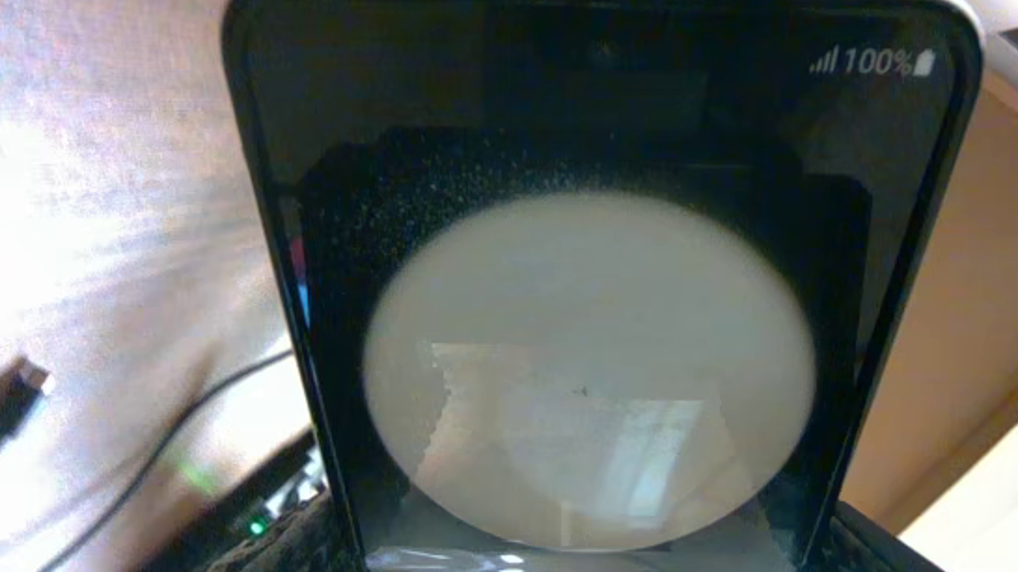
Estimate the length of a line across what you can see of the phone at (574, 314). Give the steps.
Actual size: about 7.3 cm
Edges: (286, 314), (899, 314)
Size in the image = 899 - 286 = 613 px
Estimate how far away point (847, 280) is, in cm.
6.9
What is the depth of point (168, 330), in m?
0.276
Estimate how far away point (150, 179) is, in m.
0.208
